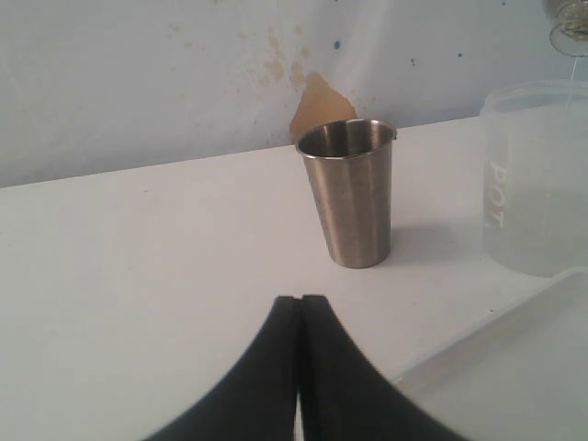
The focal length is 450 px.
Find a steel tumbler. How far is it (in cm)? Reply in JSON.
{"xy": [349, 197], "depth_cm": 39.3}
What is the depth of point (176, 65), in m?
0.735
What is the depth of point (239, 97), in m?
0.761
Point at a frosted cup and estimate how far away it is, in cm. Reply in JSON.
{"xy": [536, 184], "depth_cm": 34.8}
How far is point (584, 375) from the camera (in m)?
0.307
